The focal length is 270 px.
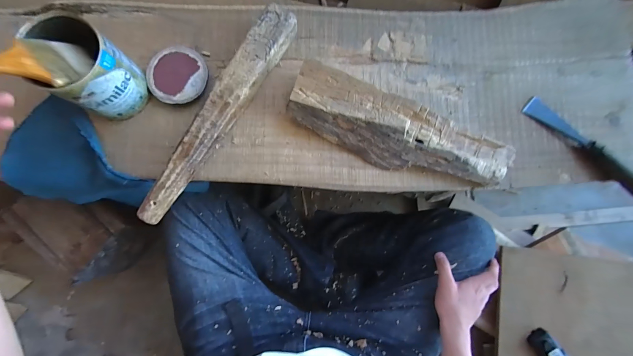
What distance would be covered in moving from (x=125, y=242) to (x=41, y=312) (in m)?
0.33

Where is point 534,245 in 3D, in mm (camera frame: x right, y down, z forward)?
(542, 168, 675)

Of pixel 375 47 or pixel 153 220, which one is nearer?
pixel 153 220

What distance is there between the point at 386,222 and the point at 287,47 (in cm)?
40.6

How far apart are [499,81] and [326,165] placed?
0.34 meters

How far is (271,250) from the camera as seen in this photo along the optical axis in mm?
593

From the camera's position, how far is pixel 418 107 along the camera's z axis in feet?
1.37

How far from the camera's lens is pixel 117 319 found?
0.70 metres

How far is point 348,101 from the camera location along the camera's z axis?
41.0 centimetres

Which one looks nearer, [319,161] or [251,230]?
[319,161]

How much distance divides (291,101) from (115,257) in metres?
0.53

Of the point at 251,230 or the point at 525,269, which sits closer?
the point at 251,230

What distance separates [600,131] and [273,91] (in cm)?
57.2

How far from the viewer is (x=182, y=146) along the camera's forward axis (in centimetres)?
39.3

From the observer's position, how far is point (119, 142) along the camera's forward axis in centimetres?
43.5

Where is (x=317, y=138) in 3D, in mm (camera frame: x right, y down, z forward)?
(2, -65, 450)

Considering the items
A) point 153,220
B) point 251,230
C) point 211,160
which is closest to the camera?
point 153,220

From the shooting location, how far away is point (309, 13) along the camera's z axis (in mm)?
477

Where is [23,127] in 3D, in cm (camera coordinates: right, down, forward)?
(-45.6, -7.8, 42.2)

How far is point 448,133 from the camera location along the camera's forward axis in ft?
1.41

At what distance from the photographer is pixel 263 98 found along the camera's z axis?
451 mm

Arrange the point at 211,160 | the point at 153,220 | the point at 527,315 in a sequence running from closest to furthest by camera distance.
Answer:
1. the point at 153,220
2. the point at 211,160
3. the point at 527,315

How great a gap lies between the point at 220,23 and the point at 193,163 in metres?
0.26
